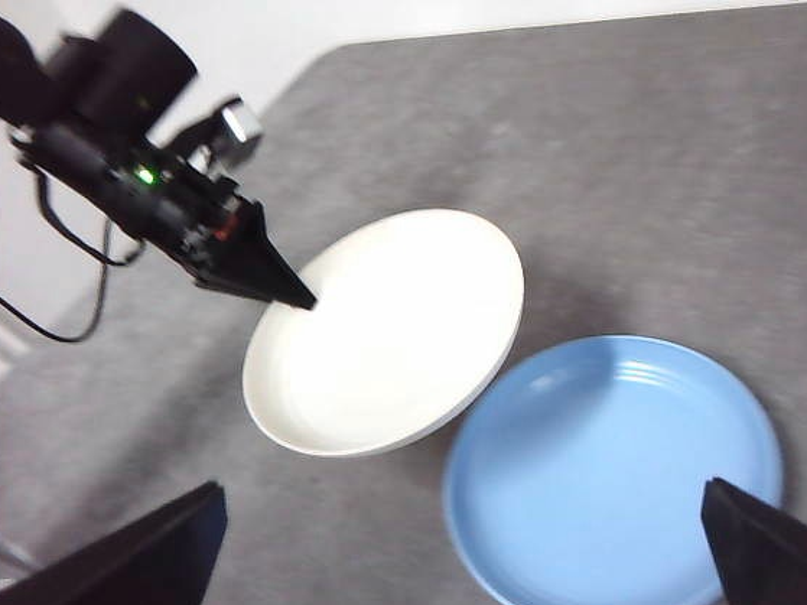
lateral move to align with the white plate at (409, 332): left by 0.038 m
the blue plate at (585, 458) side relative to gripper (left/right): right
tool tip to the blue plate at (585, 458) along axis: 0.266 m
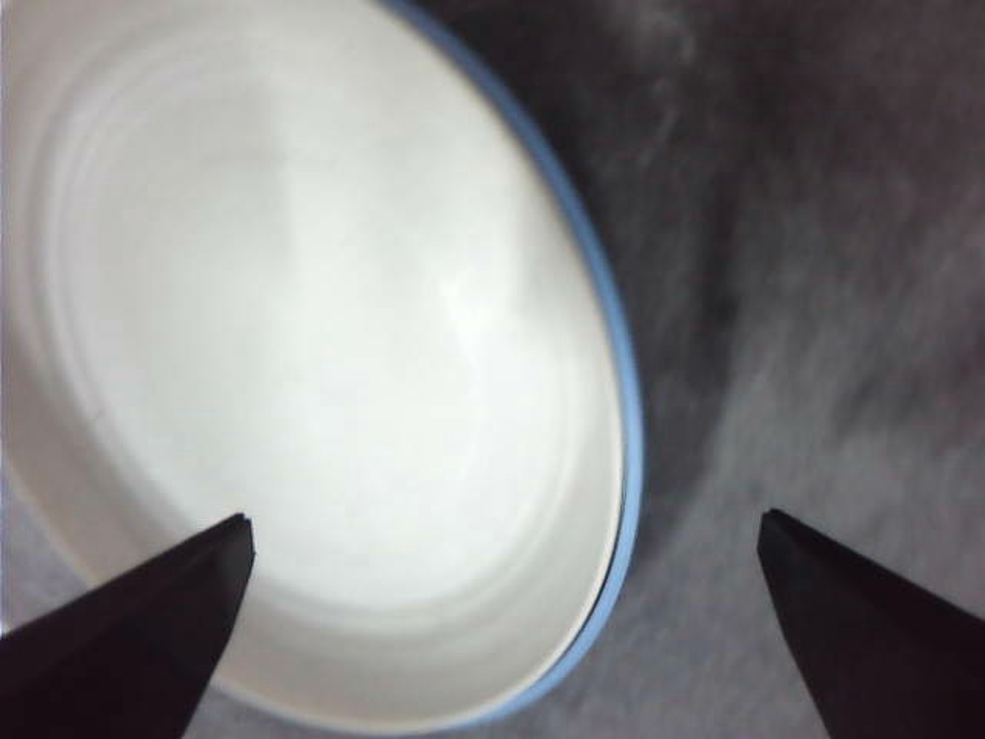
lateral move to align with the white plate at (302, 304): left by 0.058 m
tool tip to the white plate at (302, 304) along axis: 0.085 m
